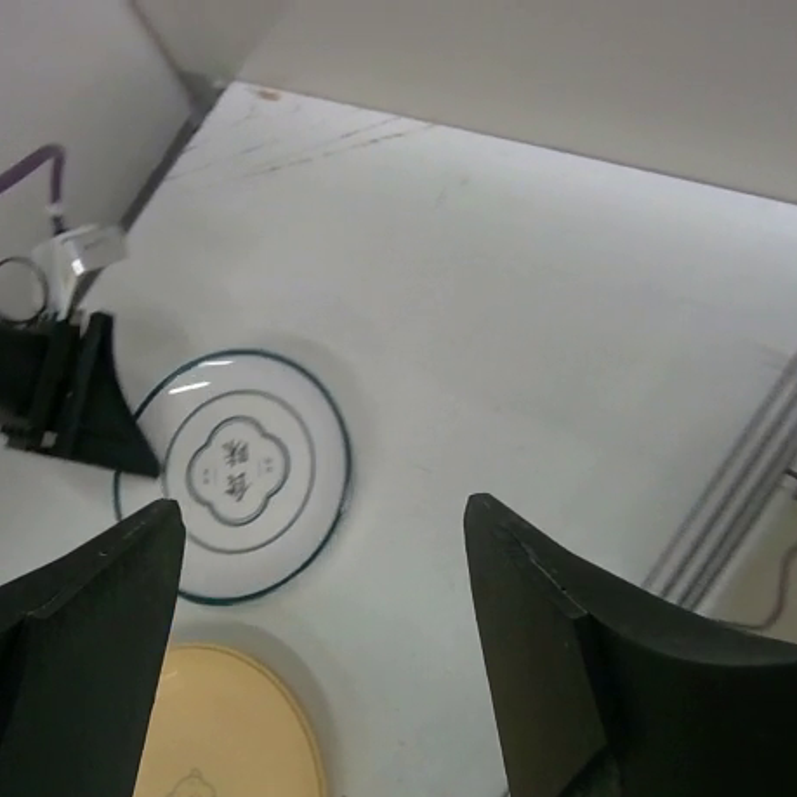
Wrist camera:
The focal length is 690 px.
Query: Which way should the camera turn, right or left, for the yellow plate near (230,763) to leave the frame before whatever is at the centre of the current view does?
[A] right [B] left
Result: A
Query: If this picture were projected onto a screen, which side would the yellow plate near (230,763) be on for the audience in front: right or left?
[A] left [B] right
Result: A
